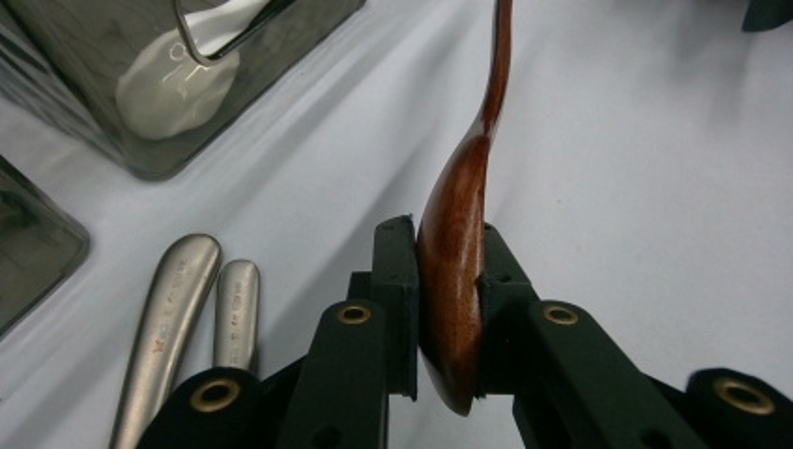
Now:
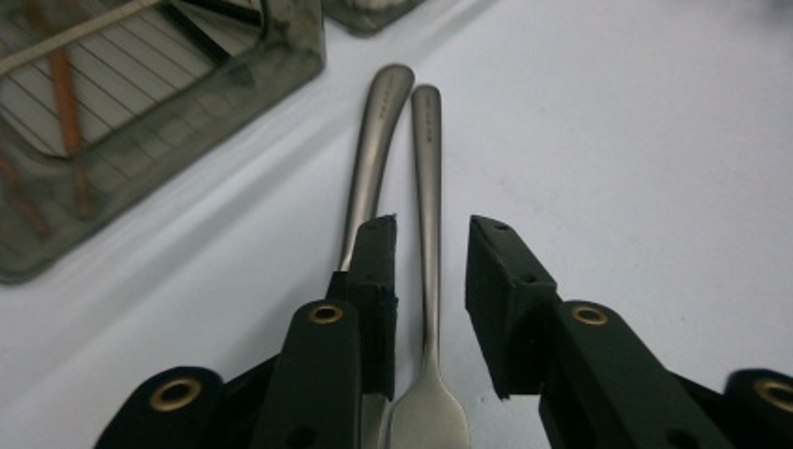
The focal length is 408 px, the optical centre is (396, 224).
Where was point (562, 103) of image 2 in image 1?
hidden
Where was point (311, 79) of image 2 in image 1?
[67, 275]
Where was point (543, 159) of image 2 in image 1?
hidden
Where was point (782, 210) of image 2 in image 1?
hidden
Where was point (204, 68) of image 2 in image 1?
out of view
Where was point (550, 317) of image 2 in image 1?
on the gripper
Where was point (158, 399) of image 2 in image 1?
on the gripper
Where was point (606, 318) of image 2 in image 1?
on the gripper
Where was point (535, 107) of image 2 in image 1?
hidden
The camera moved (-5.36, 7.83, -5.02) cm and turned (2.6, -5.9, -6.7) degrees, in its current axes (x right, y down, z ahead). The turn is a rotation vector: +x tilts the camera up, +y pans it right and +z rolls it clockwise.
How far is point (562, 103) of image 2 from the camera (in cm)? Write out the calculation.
In image 1: hidden, so can't triangulate
Estimated depth ~ 19.7 cm
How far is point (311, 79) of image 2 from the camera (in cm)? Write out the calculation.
In image 1: (67, 275)
Lens distortion: small
Corrected for the turn = (67, 275) rotated by (-2.6, 5.9, 6.7) degrees = (126, 256)
Disparity in x = 126 - 311 = -185 px
Pixels from centre = 126 - 396 = -270 px
Depth = (focal length * move right - pixels from centre * move ahead) / disparity = (408 * (-5.36) - (-270) * (-5.02)) / (-185) = (-2186.88 - 1355.4) / (-185) = -3542.28 / (-185) = 19.1 cm
